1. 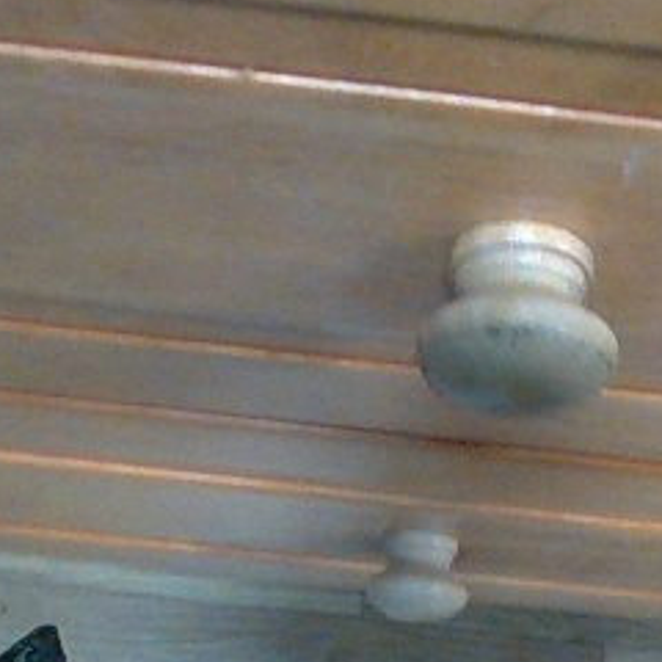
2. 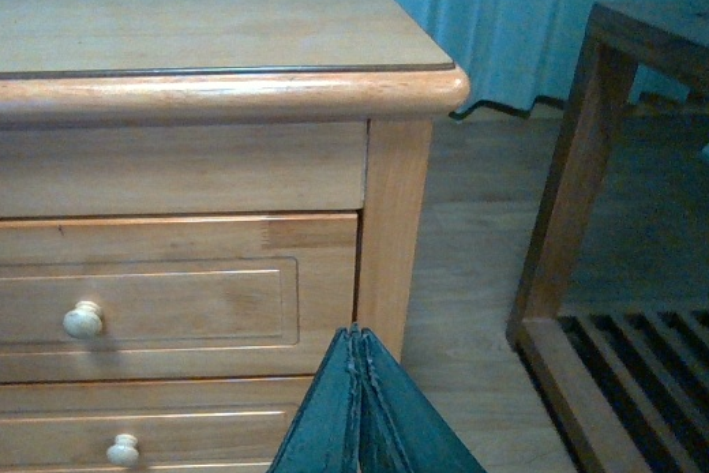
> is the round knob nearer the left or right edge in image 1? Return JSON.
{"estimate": "right"}
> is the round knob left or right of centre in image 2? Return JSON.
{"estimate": "left"}
